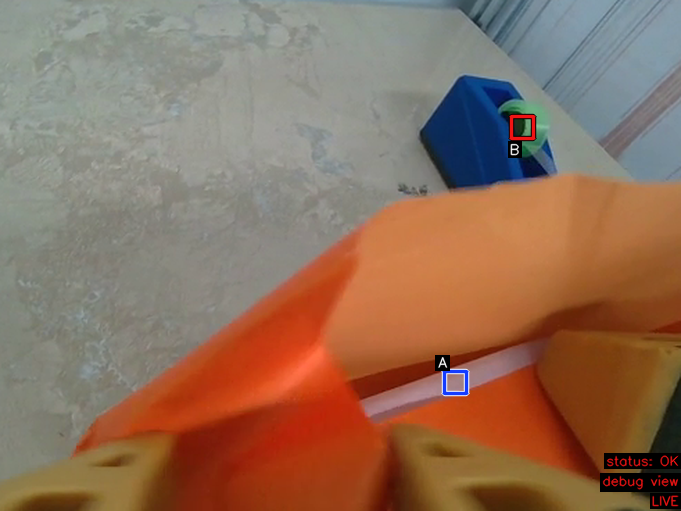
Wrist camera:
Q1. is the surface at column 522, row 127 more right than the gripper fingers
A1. Yes

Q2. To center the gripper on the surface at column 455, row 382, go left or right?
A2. Right

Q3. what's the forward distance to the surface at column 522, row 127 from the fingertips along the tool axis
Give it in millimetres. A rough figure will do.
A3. About 345 mm

